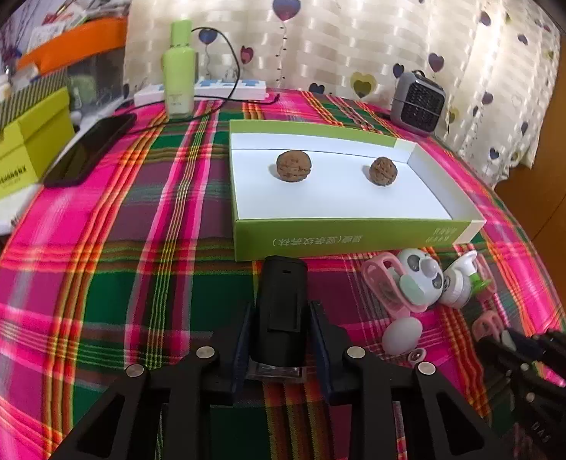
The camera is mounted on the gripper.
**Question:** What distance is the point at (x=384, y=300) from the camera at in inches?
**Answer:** ~5.4 inches.

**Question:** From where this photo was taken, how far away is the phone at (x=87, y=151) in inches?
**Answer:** ~8.1 inches.

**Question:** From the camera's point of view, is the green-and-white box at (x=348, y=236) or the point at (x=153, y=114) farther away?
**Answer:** The point at (x=153, y=114).

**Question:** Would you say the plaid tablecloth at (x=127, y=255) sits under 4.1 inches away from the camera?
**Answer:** No.

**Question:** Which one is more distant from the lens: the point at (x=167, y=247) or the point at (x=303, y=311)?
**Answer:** The point at (x=167, y=247).

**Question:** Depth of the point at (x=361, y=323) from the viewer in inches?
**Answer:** ~5.1 inches.

